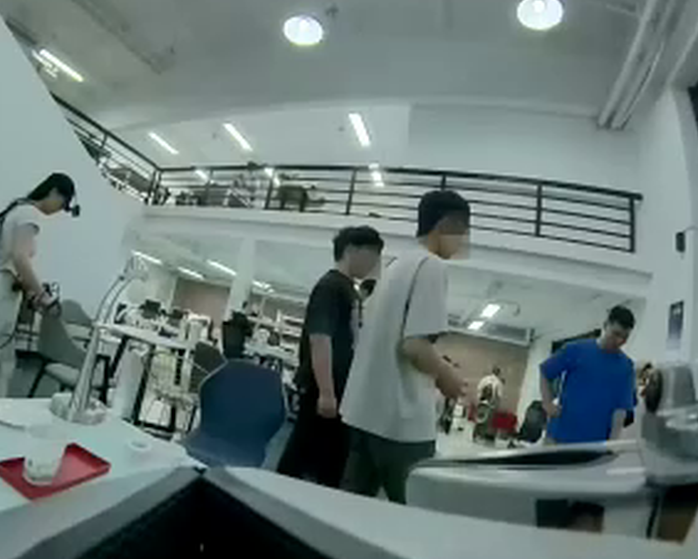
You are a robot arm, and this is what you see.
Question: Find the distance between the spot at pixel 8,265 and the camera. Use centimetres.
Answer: 126.0

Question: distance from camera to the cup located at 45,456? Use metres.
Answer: 0.391

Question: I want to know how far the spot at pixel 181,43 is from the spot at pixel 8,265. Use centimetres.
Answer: 513.4

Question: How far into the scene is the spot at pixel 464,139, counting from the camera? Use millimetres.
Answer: 5049

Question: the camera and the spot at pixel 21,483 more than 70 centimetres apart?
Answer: no

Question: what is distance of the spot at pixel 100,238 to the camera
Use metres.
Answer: 3.426

